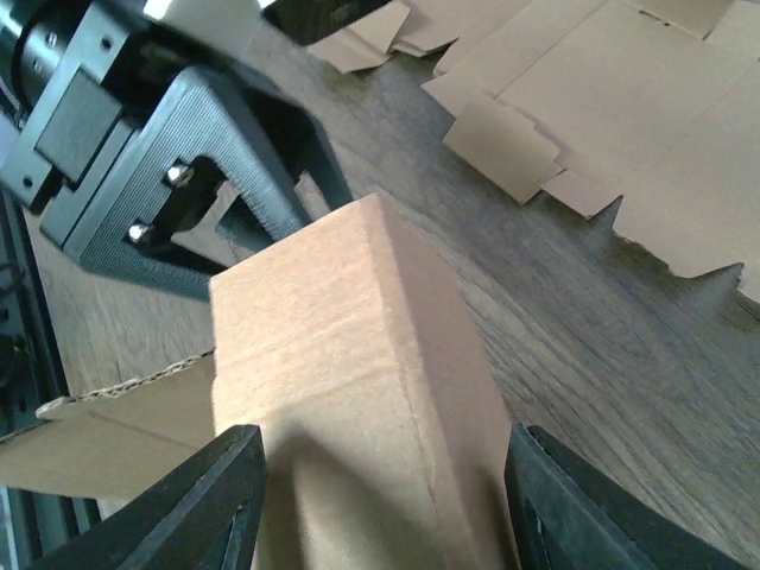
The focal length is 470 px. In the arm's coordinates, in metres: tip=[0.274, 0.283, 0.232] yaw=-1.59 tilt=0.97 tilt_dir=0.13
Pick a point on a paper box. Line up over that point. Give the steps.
Paper box: pixel (349, 353)
Spot straight below the gripper: (385, 452)
Offset right in the image ≈ -0.005 m
Offset up in the image ≈ 0.018 m
Image right, in the arm's axes = (cos(yaw), sin(yaw)) = (cos(-1.59), sin(-1.59)) = (-0.019, -1.000)
Image up, in the arm's axes = (-sin(yaw), cos(yaw)) = (1.000, -0.019)
Move = offset right × image right + offset up × image up = -0.005 × (-0.019, -1.000) + 0.018 × (1.000, -0.019) = (0.018, 0.005) m
Target = tip + move = (0.274, 0.283) + (0.018, 0.005) = (0.292, 0.288) m
Length of the move = √(0.018² + 0.005²) = 0.019 m
Lined up before the move (within 0.02 m)? 0.019 < 0.02, so yes
